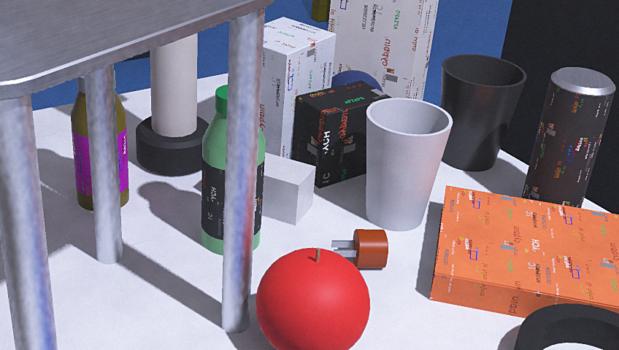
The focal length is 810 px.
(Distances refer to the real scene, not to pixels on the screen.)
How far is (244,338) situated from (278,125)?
0.24 meters

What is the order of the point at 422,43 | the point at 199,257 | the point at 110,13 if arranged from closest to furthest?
the point at 110,13 → the point at 199,257 → the point at 422,43

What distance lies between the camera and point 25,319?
1.265ft

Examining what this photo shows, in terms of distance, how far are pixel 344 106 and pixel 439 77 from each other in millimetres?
2052

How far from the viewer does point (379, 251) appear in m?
0.63

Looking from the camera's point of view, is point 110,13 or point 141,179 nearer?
point 110,13

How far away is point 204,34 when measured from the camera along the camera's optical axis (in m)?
2.90

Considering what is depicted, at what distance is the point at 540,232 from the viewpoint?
0.66 meters

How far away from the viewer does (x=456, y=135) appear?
780mm

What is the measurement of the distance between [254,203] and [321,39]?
268 millimetres

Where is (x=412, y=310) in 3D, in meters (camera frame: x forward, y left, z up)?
(0.604, -0.077, -0.101)

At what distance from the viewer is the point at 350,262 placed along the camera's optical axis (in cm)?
54.0

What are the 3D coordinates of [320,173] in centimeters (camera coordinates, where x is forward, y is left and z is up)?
(73.8, -1.0, 0.1)

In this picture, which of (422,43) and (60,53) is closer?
(60,53)

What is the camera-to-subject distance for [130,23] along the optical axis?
387mm

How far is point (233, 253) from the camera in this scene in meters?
0.53

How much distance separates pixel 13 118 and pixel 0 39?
1.84 inches
